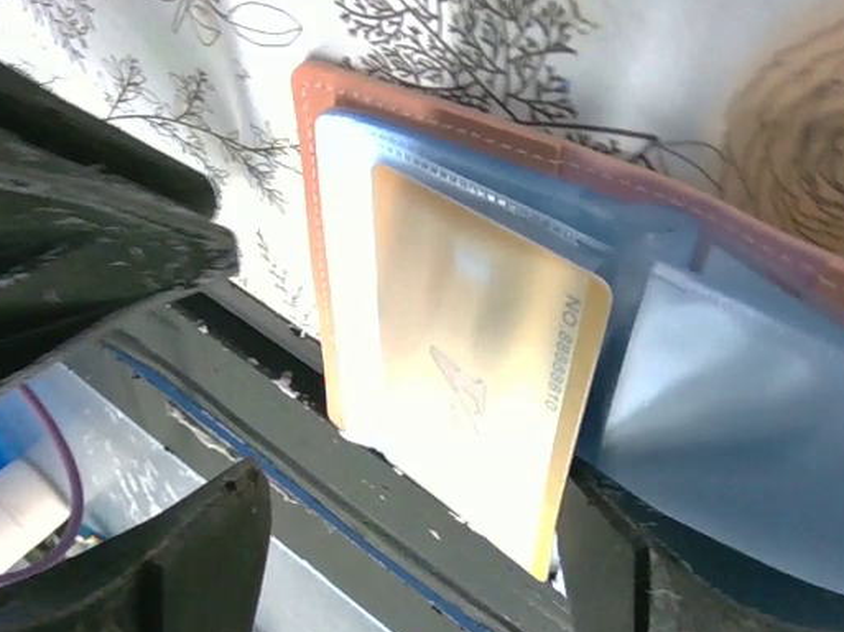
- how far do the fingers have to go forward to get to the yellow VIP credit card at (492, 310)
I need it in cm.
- 1.0cm
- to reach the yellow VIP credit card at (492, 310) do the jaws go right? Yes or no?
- Yes
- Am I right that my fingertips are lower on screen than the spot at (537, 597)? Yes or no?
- No
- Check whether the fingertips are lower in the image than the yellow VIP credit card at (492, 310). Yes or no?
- Yes
